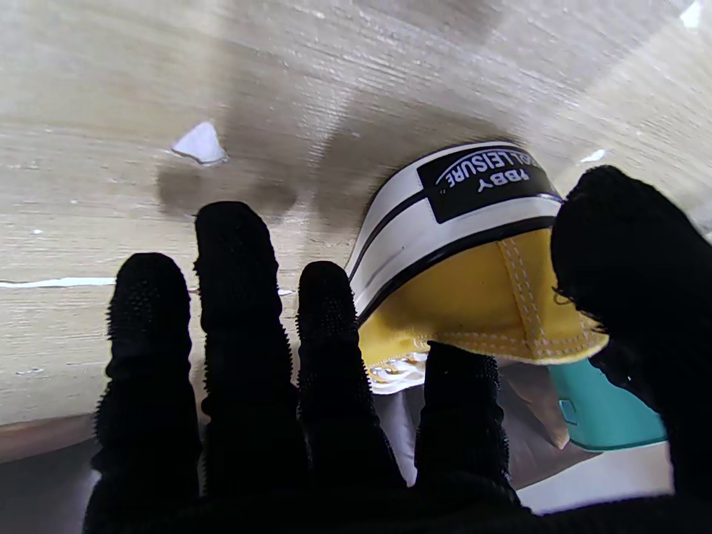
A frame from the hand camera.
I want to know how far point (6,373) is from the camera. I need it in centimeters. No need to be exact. 23cm
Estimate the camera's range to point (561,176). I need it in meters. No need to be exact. 0.17m
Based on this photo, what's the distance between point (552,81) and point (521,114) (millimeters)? 12mm
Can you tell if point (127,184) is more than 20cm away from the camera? no
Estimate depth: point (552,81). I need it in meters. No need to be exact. 0.11m
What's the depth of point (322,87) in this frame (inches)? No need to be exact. 4in
